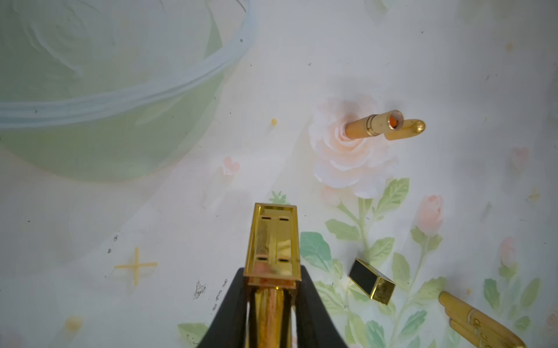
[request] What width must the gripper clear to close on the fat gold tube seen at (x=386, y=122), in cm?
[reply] 1.8 cm
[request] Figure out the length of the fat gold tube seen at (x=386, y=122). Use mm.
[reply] 59 mm
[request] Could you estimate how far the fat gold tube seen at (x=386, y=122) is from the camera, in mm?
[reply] 163 mm
